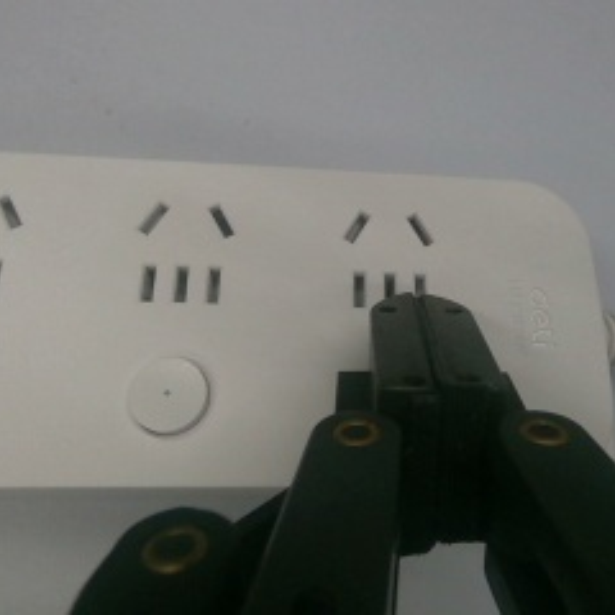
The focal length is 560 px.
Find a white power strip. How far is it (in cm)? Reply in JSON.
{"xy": [90, 316], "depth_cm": 10.6}
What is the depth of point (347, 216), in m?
0.120
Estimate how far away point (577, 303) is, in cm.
11.9
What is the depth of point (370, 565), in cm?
5.1
